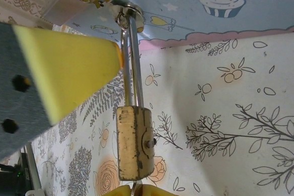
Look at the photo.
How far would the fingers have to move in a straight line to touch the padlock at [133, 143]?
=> I'd put it at 1.4 inches.
